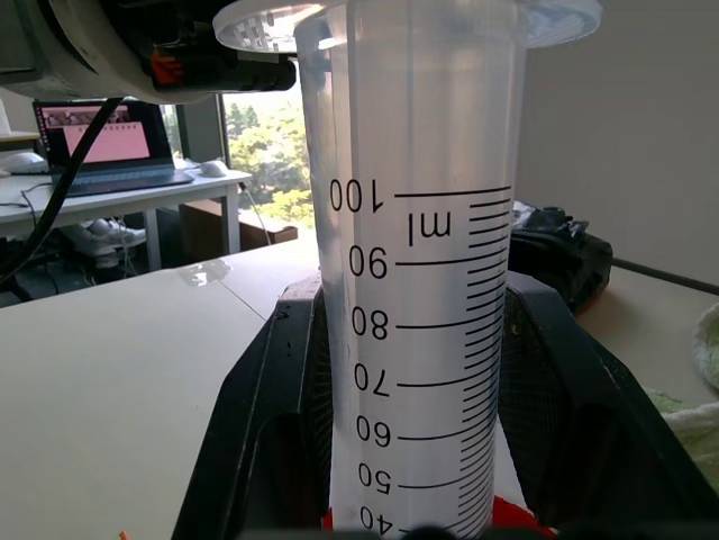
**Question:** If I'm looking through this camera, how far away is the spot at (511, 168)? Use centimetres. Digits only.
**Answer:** 7.0

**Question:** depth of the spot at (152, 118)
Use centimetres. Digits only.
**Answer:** 100.6

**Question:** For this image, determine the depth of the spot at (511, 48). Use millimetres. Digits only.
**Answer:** 65

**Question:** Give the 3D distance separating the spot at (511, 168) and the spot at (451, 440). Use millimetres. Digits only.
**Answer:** 47

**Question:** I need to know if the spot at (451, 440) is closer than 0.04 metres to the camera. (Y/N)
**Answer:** N

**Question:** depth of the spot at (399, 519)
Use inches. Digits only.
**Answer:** 3.3

